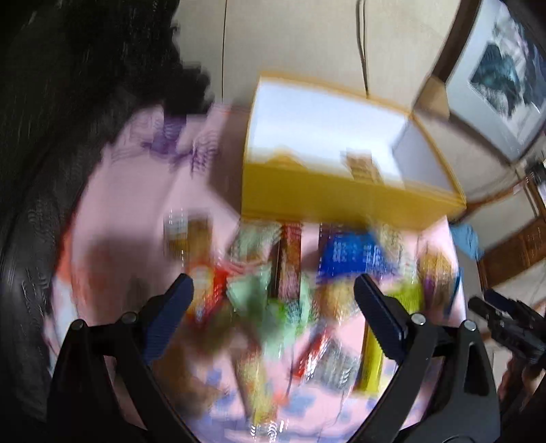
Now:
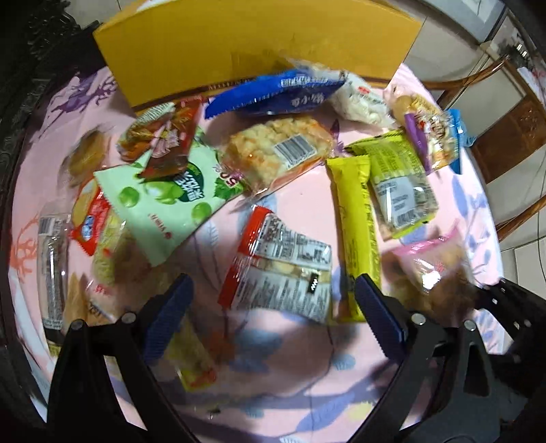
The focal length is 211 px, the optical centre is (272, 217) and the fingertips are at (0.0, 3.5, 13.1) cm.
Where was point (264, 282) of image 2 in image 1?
[323, 372]
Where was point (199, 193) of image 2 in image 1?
[299, 318]
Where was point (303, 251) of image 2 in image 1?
[347, 360]
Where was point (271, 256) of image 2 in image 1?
[330, 360]
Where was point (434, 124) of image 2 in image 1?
[442, 279]
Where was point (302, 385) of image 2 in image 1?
[317, 430]
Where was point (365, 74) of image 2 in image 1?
[410, 225]
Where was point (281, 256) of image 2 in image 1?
[335, 361]
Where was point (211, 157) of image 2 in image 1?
[306, 291]
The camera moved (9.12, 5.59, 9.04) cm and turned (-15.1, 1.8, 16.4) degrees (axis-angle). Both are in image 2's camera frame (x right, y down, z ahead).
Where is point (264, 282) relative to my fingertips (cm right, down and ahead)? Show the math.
Match in image 1: (323, 372)
Lens distortion: too large to triangulate
Estimated depth ≈ 12.4 cm
Right of the camera ≈ -0.5 cm
Down from the camera ≈ 4.0 cm
From the fingertips = (right, down, depth) - fingertips = (-0.5, 4.0, 12.4) - (0.0, 3.5, 13.1) = (-0.5, 0.5, -0.7) cm
Would closing now pinch that exact spot? yes
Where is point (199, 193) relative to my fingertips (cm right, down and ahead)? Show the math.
Match in image 1: (299, 318)
Lens distortion: too large to triangulate
Estimated depth ≈ 13.6 cm
Right of the camera ≈ -5.0 cm
Down from the camera ≈ -1.6 cm
From the fingertips = (right, down, depth) - fingertips = (-5.0, -1.6, 13.6) - (0.0, 3.5, 13.1) = (-5.0, -5.1, 0.5) cm
Would closing now pinch that exact spot? no
